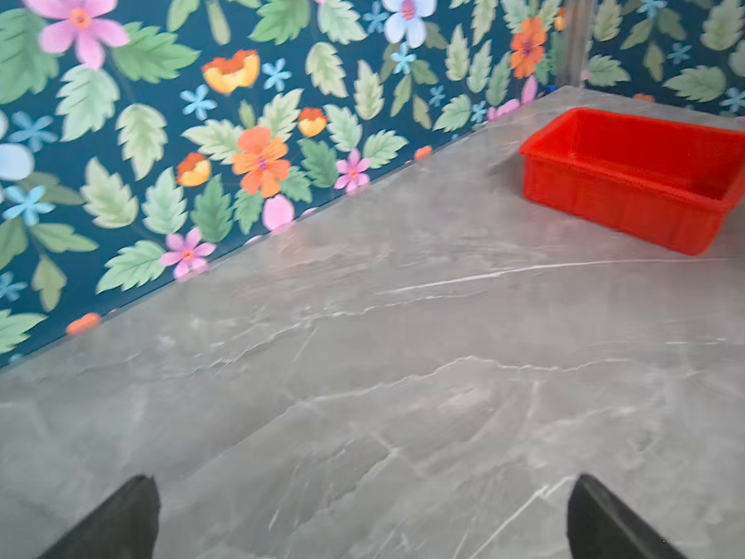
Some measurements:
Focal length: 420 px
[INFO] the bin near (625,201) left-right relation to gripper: right
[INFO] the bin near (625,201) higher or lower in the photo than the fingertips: higher
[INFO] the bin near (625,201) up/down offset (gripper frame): down 2.0 inches
